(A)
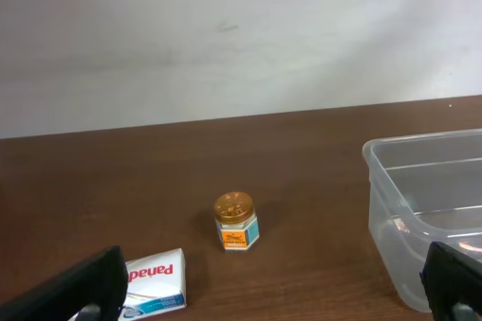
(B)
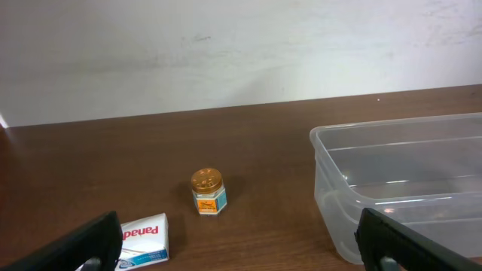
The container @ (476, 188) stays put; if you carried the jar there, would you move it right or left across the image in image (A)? Right
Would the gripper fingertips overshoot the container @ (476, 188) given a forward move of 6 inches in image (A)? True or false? False
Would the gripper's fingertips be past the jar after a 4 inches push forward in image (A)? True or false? False
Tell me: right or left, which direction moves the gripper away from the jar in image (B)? Right
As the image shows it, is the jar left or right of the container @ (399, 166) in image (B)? Left
